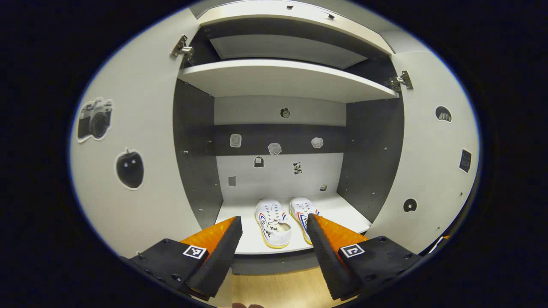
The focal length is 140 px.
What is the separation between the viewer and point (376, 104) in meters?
0.31

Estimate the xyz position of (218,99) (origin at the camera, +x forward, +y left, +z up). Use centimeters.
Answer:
(42.2, 19.6, 22.6)

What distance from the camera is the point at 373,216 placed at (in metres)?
0.31

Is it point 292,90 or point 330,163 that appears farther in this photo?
point 330,163

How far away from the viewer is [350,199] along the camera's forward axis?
1.509 ft

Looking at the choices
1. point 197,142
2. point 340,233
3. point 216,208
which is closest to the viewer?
point 340,233

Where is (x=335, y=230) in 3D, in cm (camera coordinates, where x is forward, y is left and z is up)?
(9.8, -5.6, -7.7)

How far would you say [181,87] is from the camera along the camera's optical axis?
196mm

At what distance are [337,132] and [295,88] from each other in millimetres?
276

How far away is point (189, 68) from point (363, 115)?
52.3 cm

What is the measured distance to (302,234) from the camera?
12.87 inches

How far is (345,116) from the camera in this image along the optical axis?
19.24 inches

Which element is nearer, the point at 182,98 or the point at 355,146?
the point at 182,98

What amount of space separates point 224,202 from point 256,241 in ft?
0.87

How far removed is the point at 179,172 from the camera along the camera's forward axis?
0.21 meters

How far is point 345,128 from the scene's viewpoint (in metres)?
0.50

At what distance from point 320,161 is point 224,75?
0.47 metres

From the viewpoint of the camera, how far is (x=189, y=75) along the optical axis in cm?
18.1

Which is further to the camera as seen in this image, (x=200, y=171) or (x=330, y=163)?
(x=330, y=163)

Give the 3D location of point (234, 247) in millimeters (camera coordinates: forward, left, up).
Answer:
(102, 37, -101)

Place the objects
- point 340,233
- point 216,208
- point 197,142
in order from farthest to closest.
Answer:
point 216,208
point 197,142
point 340,233

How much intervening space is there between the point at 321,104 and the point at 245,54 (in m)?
0.37

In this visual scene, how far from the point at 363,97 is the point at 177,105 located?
0.50m
